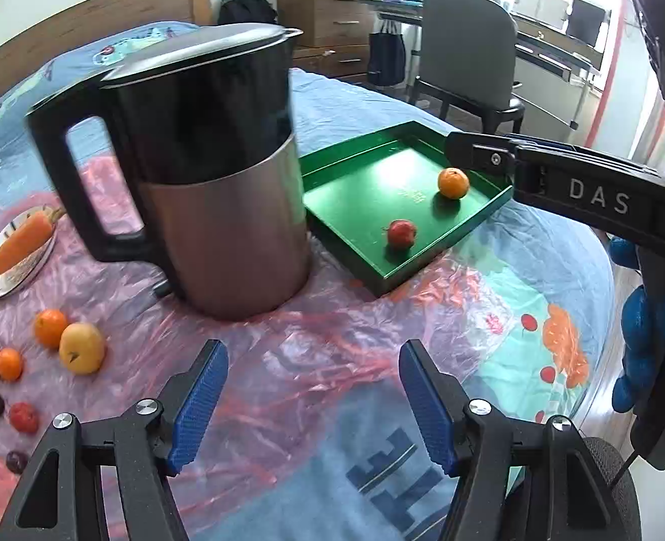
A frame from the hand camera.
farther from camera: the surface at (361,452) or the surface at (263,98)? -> The surface at (361,452).
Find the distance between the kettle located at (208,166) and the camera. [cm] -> ~16.5cm.
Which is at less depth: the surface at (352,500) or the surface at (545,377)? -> The surface at (352,500).
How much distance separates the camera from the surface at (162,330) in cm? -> ~26.0cm.
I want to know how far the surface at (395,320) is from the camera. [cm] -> ~27.2cm.
